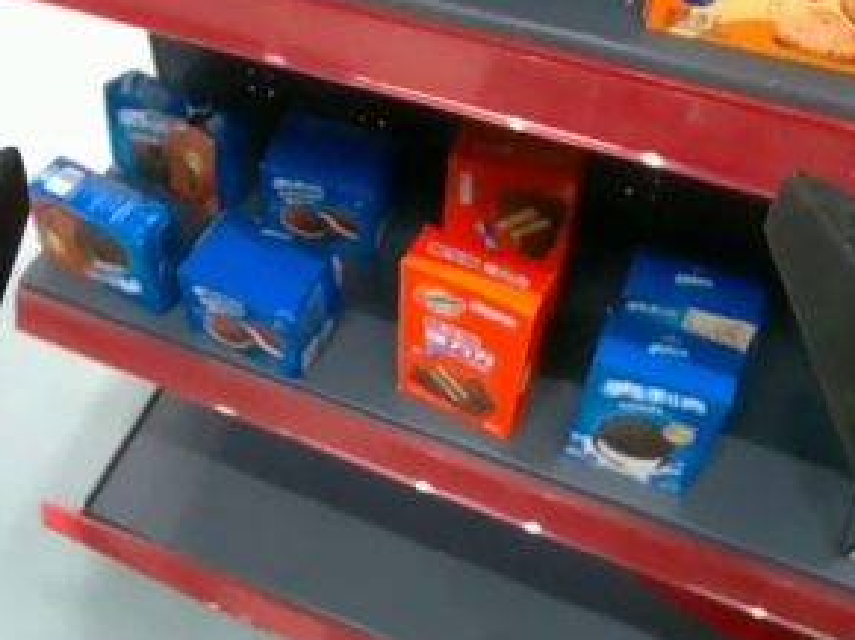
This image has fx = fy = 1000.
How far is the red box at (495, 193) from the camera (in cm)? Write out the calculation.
Physical size ~ 9.9 cm
Opposite edges: (450, 182), (573, 213)
Size in the image = sqrt((573 - 450)**2 + (213 - 182)**2) = 127 px
Distance = focal length * physical size / size in the image = 1000 * 9.9 / 127 = 78.0 cm
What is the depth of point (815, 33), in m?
0.440
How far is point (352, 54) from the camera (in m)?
0.514
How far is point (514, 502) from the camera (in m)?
0.802
